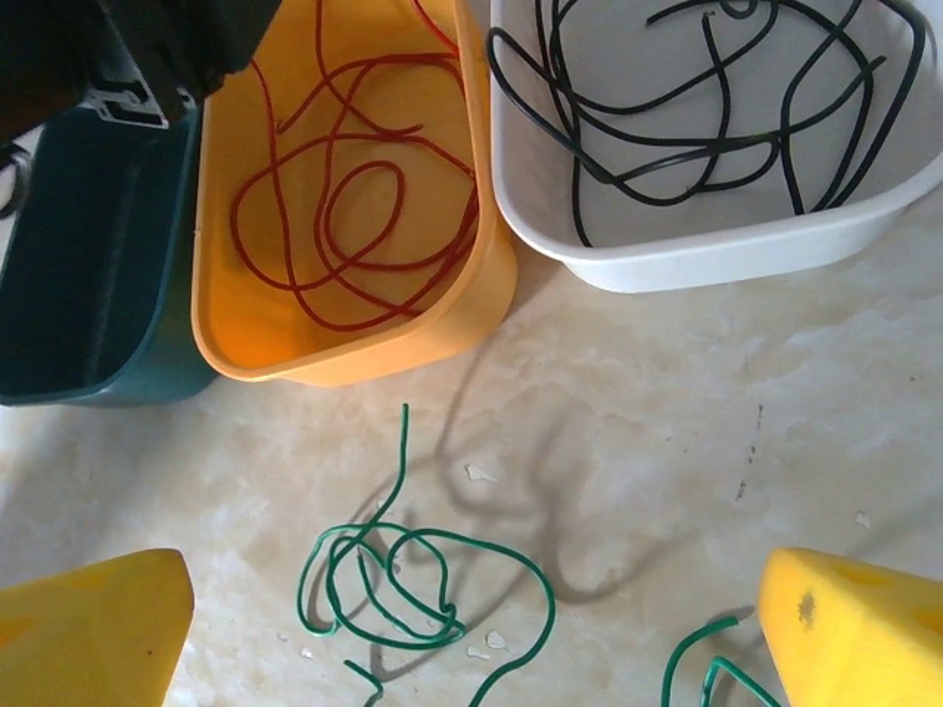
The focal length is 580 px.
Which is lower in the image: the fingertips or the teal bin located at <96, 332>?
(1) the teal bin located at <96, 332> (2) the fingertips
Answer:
(2)
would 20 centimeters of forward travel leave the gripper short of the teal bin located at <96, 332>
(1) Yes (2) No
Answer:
(1)
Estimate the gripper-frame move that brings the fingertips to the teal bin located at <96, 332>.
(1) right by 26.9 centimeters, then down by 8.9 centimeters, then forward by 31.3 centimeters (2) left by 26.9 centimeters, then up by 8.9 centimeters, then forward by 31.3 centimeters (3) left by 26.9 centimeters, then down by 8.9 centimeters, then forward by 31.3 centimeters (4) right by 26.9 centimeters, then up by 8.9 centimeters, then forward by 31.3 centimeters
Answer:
(3)
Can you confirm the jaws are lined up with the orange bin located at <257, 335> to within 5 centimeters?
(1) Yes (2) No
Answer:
(2)
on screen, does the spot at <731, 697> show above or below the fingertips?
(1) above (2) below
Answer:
(2)
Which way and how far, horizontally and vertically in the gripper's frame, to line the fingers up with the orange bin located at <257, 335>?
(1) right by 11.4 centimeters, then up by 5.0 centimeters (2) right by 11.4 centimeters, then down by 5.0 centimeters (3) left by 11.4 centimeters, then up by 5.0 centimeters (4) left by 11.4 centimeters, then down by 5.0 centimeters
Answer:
(4)
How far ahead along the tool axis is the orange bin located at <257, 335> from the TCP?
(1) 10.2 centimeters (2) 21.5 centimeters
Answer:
(2)
